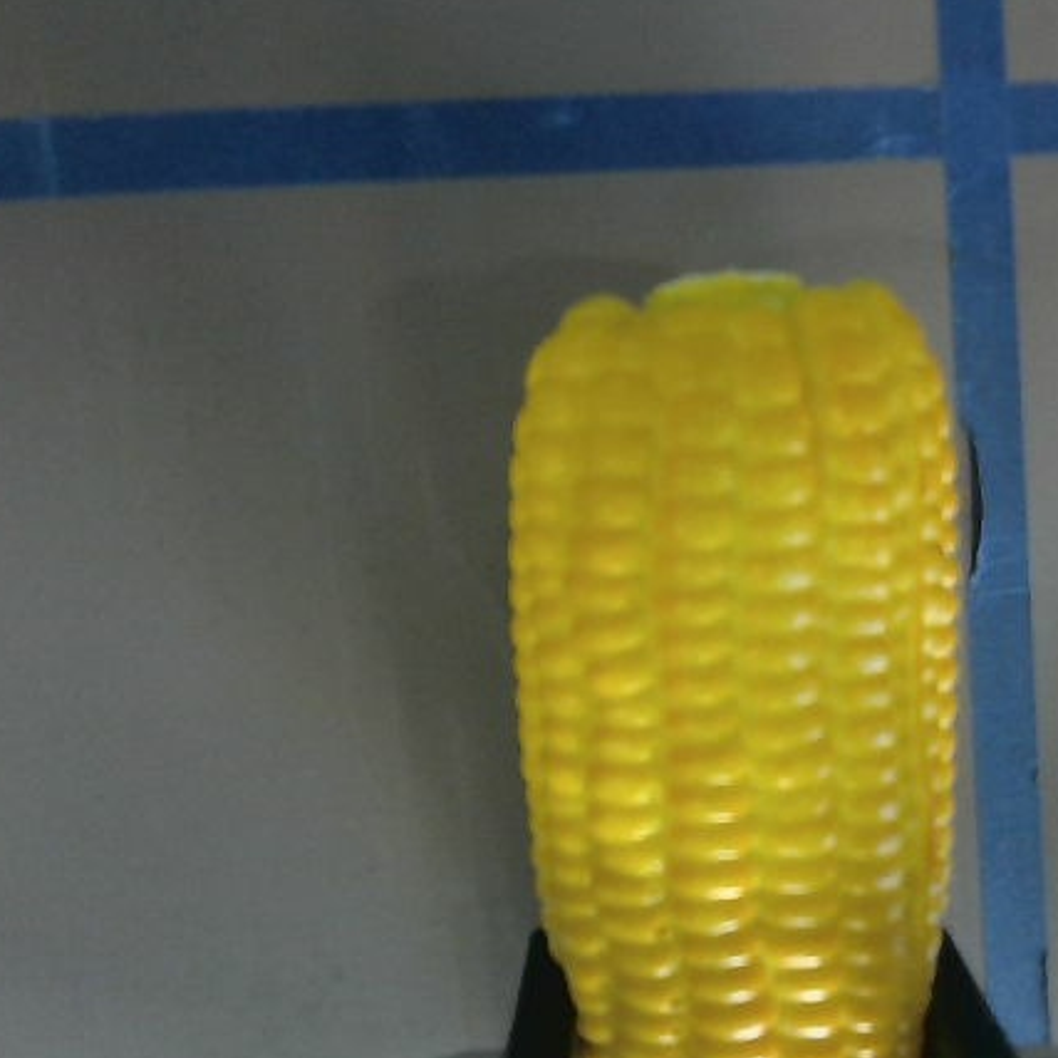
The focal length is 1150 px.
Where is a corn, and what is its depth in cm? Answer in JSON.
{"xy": [734, 474], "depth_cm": 11.6}
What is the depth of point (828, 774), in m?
0.120
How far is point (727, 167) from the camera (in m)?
0.154
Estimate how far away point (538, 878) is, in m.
0.132
